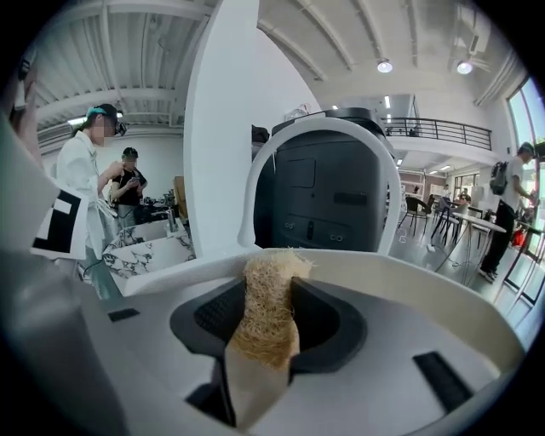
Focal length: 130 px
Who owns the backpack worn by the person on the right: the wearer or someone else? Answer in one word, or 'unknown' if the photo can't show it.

Unknown

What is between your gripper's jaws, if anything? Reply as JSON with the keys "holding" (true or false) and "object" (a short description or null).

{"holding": true, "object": "tan, rough, fibrous piece like a loofah sponge"}

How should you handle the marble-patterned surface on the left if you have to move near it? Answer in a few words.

Approach slowly, avoid bumping it.

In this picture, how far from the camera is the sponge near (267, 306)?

0.092 metres

